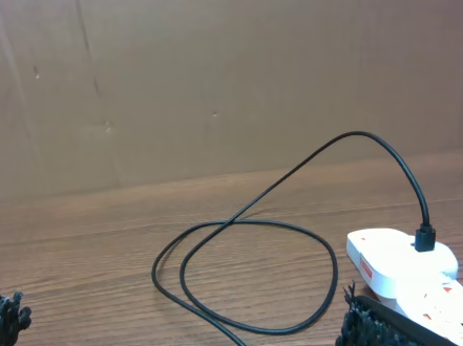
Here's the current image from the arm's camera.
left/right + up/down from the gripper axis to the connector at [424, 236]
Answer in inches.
right 7.9 in and down 3.3 in
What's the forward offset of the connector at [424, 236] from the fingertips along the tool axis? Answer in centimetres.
approximately 17.0 cm
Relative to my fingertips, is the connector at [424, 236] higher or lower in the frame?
higher
